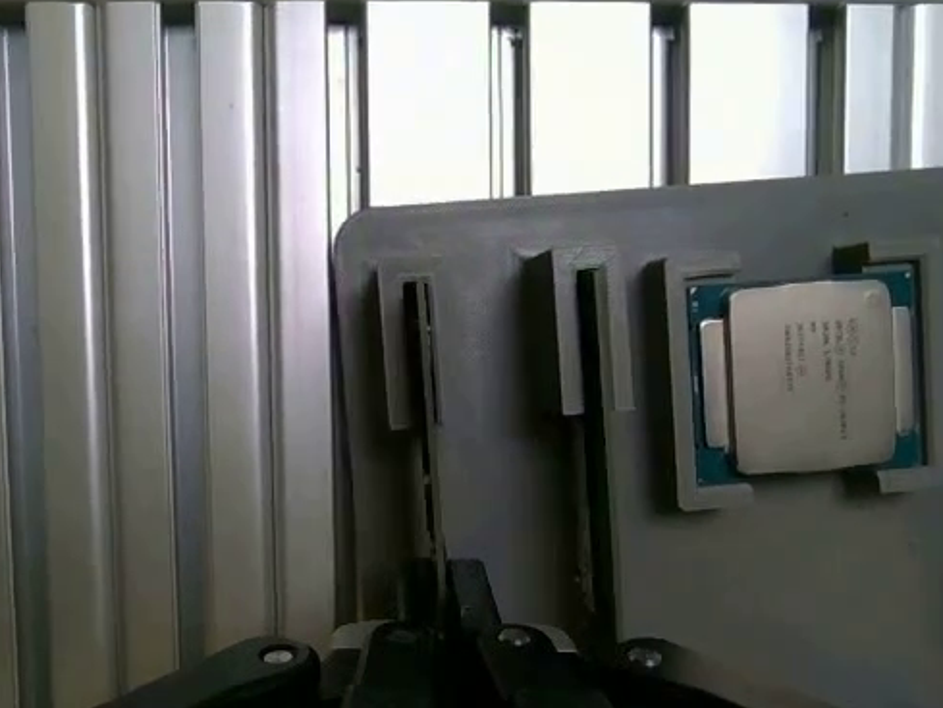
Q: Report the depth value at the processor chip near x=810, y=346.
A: 6.7 in.
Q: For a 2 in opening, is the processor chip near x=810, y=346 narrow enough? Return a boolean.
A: True
